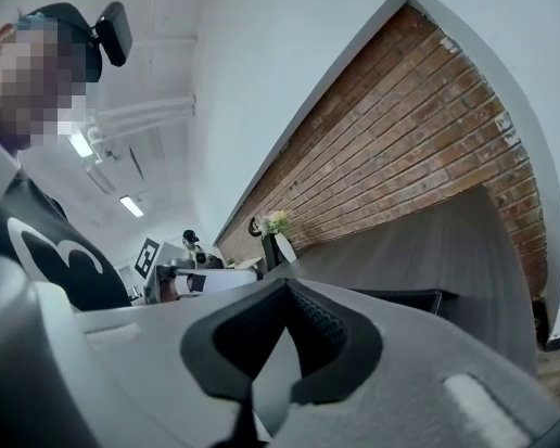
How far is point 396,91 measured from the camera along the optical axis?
39.9cm

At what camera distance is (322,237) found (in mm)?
1076

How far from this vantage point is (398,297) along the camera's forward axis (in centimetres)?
18.4

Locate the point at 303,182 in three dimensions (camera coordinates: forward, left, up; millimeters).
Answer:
(991, -146, 257)

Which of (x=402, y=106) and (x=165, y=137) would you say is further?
(x=165, y=137)

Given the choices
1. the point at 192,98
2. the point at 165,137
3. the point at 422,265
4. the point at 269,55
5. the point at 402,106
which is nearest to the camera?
the point at 422,265

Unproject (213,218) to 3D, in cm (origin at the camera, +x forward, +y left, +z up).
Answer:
(269.5, 113.4, 7.7)

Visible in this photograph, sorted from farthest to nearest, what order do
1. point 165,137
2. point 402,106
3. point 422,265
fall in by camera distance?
point 165,137, point 402,106, point 422,265

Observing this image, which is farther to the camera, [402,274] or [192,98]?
[192,98]

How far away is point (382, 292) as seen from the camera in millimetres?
211

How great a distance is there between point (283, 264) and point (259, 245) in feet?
2.65

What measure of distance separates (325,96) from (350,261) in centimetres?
74.5

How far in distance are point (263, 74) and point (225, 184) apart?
117.5 centimetres

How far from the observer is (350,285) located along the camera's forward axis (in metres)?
0.45

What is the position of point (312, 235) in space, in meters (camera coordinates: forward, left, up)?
(1.158, -0.227, -0.087)

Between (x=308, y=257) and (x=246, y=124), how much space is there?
0.94 metres

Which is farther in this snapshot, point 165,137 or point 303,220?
point 165,137

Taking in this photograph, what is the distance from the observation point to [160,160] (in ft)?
8.09

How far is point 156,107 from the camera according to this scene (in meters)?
1.31

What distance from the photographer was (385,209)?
669mm

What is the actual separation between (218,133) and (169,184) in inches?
111.68

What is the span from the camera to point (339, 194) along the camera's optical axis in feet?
2.73

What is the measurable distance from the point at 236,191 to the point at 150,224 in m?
3.97
